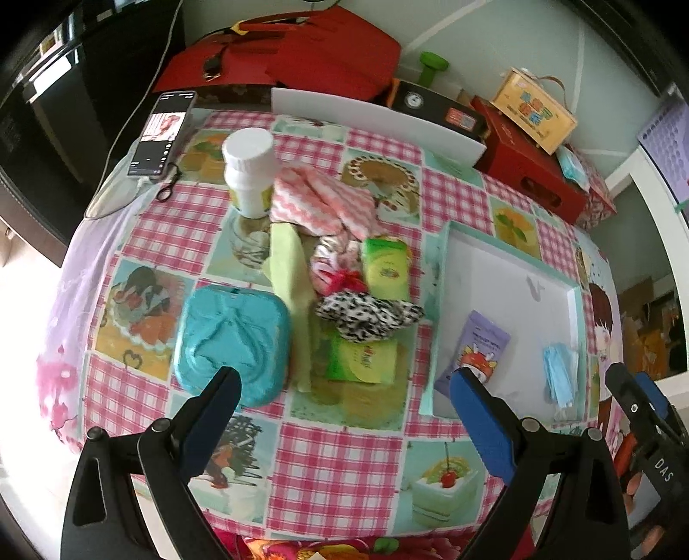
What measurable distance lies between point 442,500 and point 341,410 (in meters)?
0.162

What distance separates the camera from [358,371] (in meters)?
0.231

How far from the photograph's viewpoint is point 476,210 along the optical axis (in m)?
0.358

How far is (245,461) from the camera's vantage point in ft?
0.672

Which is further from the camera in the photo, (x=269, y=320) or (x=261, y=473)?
(x=261, y=473)

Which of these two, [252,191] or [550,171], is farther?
[550,171]

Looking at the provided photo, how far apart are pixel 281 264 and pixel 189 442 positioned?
0.213 meters

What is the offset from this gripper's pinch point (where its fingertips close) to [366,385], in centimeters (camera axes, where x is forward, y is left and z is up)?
(12.0, -2.3, -5.4)

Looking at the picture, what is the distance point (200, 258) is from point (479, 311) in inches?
13.23

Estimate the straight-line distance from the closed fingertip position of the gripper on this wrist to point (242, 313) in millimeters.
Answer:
83

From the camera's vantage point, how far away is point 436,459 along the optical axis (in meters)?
0.231

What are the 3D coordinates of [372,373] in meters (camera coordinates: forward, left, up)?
(0.233, -0.027, -0.070)

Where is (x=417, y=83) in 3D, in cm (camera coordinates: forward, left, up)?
(50.2, -19.2, 55.2)

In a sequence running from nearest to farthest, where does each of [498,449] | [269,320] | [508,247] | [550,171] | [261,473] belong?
[498,449] < [269,320] < [261,473] < [508,247] < [550,171]

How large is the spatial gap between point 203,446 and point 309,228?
23.2 cm

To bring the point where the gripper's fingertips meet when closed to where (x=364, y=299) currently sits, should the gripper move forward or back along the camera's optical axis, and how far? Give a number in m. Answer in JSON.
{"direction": "forward", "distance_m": 0.074}

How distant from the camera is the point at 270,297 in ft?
0.585

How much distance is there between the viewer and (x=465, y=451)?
237mm

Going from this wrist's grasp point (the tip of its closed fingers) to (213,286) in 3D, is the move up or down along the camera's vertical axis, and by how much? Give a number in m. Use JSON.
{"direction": "up", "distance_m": 0.042}

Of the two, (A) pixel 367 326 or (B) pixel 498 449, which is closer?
(B) pixel 498 449

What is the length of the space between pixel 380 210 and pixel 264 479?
0.334 meters

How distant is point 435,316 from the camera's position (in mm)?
267

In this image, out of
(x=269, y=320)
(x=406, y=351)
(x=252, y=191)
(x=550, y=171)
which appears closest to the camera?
(x=269, y=320)

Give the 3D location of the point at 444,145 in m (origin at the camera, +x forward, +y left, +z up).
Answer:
(0.402, -0.184, 0.276)

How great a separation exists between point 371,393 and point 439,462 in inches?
4.44

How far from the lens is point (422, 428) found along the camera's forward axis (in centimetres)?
24.3

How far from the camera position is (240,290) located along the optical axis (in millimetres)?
179
